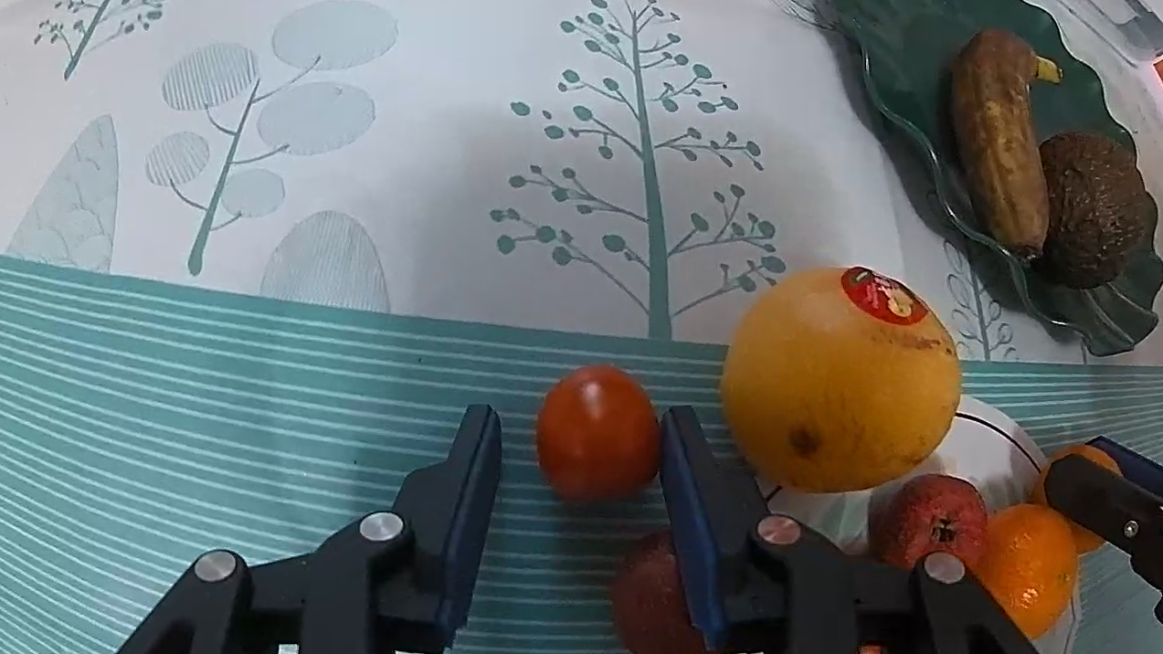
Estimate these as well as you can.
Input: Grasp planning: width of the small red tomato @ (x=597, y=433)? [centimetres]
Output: Just about 2.5 centimetres.
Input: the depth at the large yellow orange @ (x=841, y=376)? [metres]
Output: Depth: 0.097 metres.
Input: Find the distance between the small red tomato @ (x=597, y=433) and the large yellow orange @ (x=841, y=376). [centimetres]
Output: About 4.9 centimetres apart.
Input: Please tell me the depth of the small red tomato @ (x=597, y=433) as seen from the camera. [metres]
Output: About 0.108 metres.
